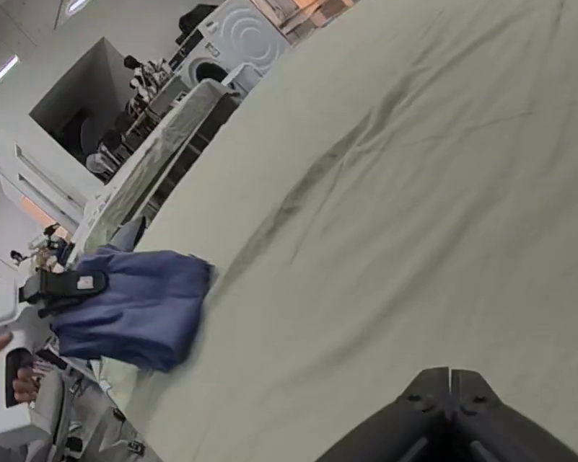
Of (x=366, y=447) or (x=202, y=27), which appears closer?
(x=366, y=447)

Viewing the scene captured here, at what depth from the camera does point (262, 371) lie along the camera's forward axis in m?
0.327

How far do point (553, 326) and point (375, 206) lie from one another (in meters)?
0.196

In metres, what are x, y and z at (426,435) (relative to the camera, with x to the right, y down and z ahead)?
(0.027, 0.046, 0.080)

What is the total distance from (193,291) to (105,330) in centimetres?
12.5

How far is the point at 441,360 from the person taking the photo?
204mm

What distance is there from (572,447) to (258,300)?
306 mm

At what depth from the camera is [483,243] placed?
0.740 feet

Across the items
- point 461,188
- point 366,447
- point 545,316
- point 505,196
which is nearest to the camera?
point 366,447

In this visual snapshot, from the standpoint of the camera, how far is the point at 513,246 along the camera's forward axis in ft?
0.676

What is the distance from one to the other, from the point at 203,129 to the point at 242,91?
0.435m

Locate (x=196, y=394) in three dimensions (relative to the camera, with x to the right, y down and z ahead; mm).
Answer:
(-99, 157, 391)

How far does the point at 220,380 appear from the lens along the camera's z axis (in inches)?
14.48

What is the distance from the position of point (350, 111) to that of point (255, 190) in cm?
17.5

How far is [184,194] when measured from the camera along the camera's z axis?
40.10 inches

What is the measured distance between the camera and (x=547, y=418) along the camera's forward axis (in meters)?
0.141

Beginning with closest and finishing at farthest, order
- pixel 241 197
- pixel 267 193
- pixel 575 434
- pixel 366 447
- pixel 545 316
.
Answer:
pixel 366 447
pixel 575 434
pixel 545 316
pixel 267 193
pixel 241 197

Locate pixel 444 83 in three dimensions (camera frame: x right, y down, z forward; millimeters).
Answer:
(153, -154, 383)

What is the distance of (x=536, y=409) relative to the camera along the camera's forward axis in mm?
148

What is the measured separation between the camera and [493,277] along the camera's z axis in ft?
0.677

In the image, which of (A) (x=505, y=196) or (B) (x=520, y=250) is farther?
(A) (x=505, y=196)

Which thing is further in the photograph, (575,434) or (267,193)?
(267,193)

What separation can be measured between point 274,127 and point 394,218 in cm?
49.2
